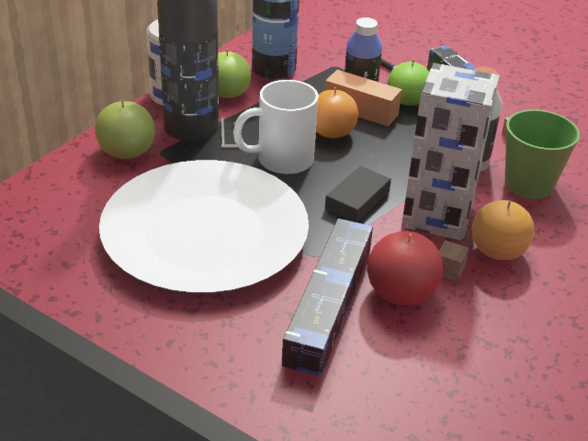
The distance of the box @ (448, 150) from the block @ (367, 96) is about twenty-eight centimetres.
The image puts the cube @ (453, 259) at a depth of one hundred four centimetres.
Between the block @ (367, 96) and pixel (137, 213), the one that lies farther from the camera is the block @ (367, 96).
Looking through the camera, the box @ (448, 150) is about one hundred four centimetres away.
